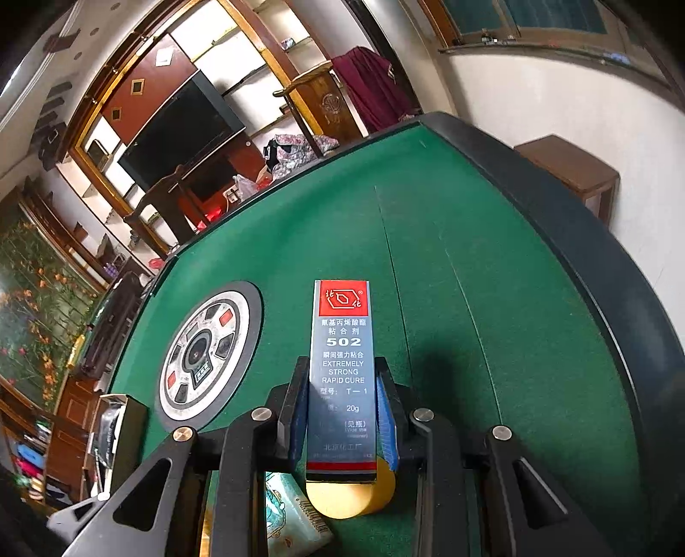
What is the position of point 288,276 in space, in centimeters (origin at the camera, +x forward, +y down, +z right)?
(29.9, -2.2, -5.7)

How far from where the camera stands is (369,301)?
0.122 metres

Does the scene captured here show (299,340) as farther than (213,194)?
No

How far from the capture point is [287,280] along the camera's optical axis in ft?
0.969

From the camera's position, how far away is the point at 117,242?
239.2 cm

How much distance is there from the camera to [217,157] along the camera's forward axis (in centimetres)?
187.3

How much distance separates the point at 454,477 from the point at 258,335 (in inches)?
9.36

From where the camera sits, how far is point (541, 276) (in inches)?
5.80

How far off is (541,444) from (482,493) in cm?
7.7

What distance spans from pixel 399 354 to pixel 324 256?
6.05 inches

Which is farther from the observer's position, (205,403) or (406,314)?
(205,403)

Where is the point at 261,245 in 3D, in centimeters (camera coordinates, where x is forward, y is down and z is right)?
(39.1, -7.7, -11.9)

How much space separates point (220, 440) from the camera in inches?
2.68

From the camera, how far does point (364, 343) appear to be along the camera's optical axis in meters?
0.111

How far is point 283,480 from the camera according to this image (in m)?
0.133

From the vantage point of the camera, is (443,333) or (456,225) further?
(456,225)

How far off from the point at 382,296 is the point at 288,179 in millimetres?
429

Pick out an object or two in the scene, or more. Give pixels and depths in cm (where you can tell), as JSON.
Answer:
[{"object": "patterned teal packet", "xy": [291, 514], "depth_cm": 11.4}, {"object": "dark box", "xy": [116, 433]}, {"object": "wooden stool", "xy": [574, 172]}]
